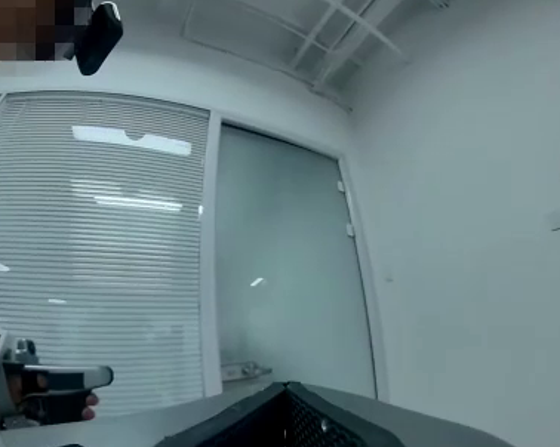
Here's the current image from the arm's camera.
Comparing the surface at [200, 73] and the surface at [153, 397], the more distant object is the surface at [200, 73].
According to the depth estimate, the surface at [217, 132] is 116.4 centimetres from the camera.
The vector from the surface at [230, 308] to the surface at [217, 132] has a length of 89.7 centimetres.
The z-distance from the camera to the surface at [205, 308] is 75.6 centimetres.
